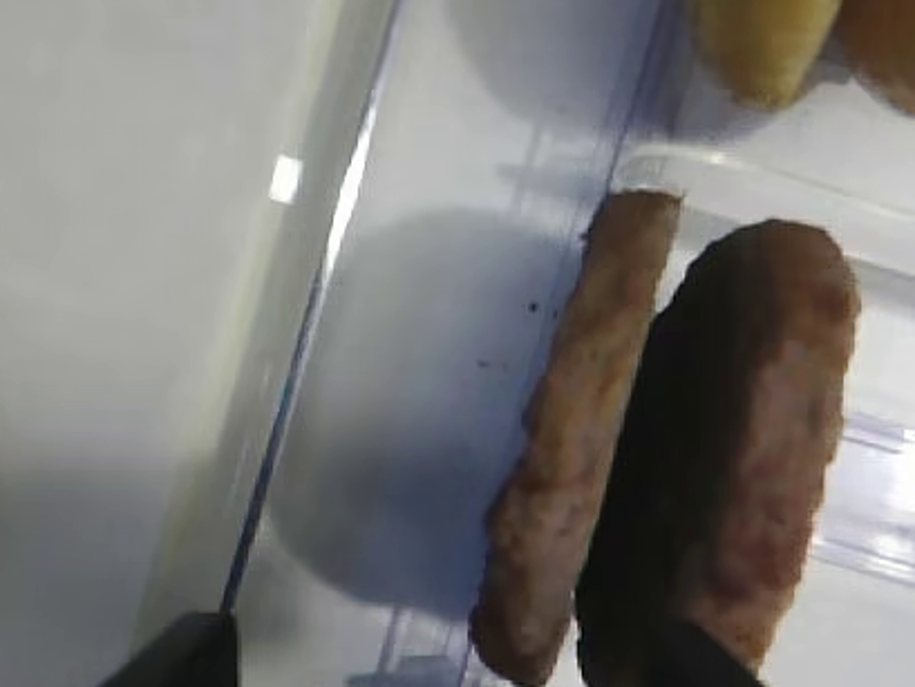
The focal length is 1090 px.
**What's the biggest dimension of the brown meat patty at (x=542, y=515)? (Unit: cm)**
8.2 cm or so.

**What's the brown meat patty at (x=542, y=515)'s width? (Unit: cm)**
1.4 cm or so.

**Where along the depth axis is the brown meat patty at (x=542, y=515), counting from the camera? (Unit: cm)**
The brown meat patty at (x=542, y=515) sits about 15.9 cm away.

